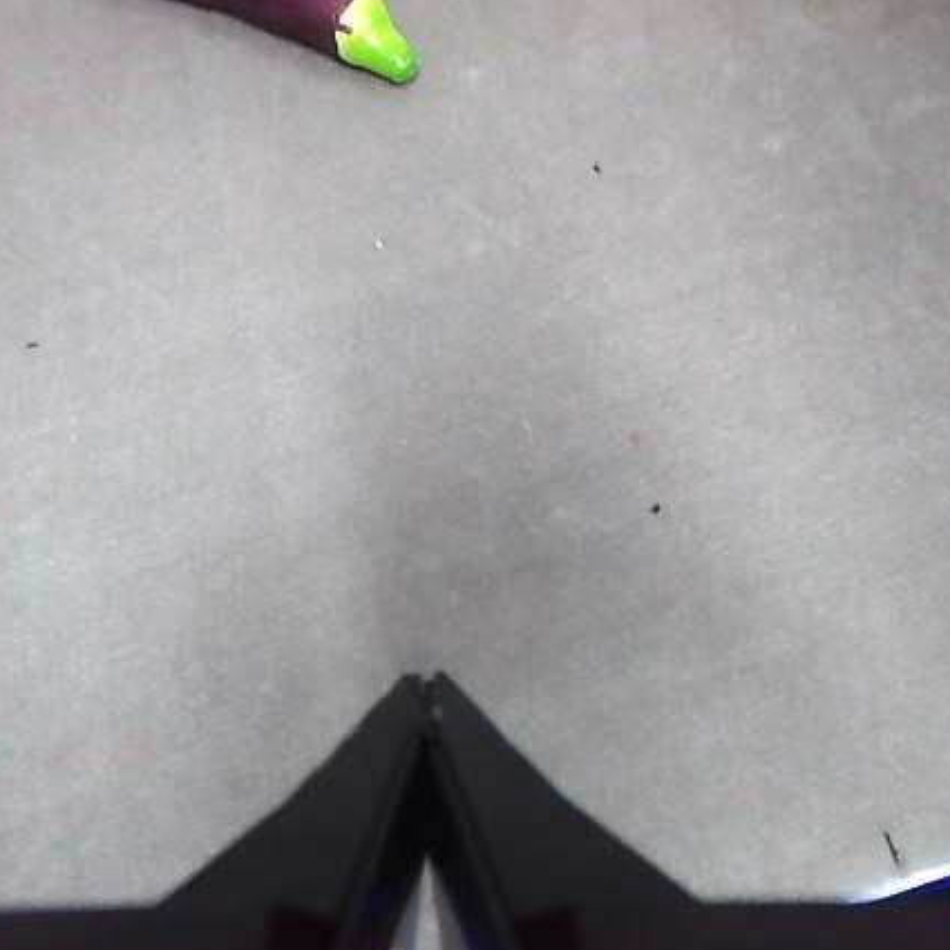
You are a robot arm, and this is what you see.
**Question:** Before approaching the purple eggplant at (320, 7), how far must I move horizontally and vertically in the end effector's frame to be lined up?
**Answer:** left: 4.0 cm, up: 11.1 cm

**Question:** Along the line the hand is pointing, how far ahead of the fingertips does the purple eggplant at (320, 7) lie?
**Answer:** approximately 32.4 cm

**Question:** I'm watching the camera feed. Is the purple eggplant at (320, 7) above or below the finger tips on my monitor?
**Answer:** above

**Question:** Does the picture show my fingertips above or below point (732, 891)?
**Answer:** above

